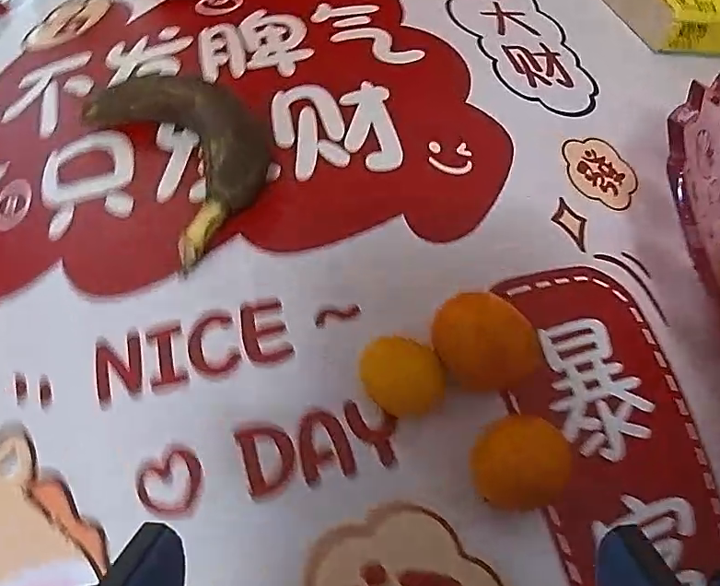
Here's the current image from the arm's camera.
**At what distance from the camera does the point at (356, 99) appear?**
approx. 331 millimeters

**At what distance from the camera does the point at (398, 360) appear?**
approx. 221 millimeters

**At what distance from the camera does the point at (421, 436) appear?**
approx. 233 millimeters

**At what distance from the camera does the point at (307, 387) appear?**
approx. 241 millimeters

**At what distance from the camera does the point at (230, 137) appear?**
approx. 275 millimeters

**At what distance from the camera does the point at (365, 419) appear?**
approx. 235 millimeters

